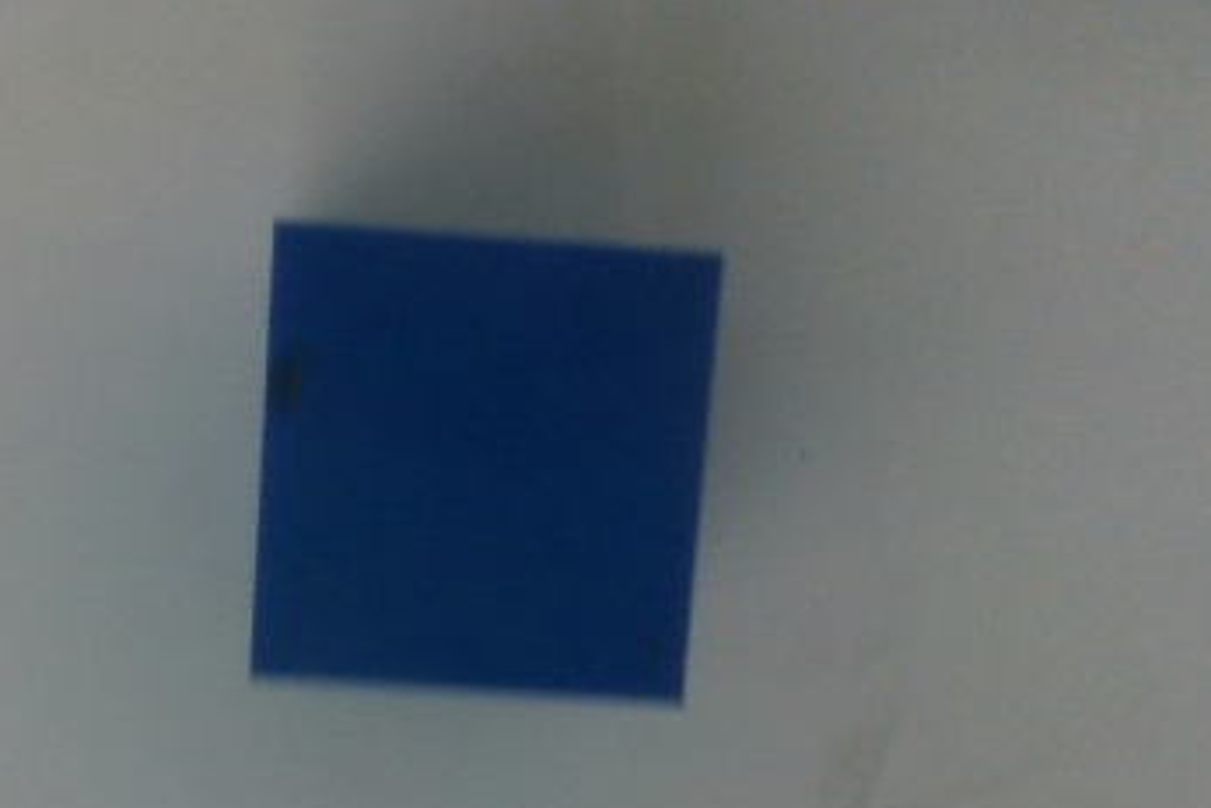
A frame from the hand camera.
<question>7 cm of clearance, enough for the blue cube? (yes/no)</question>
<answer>Yes</answer>
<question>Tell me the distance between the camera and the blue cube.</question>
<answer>About 17.0 cm</answer>
